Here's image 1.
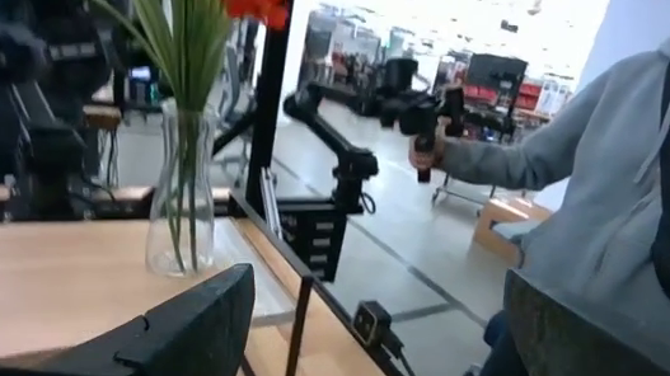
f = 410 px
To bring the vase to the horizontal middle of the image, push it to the right.
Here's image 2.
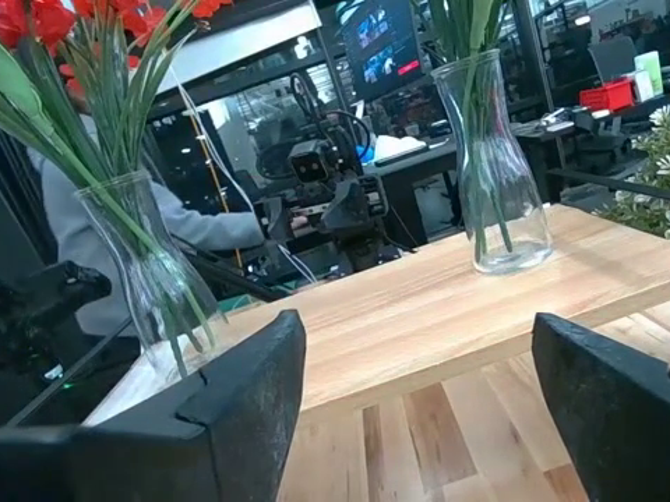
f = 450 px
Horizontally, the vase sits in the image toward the right.
